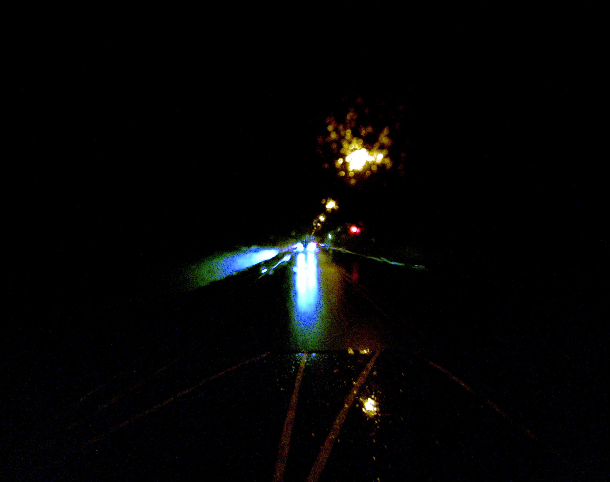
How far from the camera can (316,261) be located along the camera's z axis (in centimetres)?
1767

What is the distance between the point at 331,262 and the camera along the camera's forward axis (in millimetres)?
16118

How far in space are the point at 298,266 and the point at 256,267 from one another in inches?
115

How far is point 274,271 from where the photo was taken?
485 inches

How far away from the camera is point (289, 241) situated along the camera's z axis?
39.1m

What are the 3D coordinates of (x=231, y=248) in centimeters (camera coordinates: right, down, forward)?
(-342, 24, 985)

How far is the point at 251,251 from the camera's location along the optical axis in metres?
13.1

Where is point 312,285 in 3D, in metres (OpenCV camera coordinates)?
(0.24, 1.60, 8.14)

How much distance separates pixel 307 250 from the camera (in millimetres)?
29567

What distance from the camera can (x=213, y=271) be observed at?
7771 millimetres

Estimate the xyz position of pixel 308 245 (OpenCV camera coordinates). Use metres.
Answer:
(0.35, 0.26, 29.66)

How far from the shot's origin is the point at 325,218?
32.2 metres

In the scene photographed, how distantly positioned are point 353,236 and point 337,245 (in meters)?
17.8

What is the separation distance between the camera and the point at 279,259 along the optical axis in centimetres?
1897
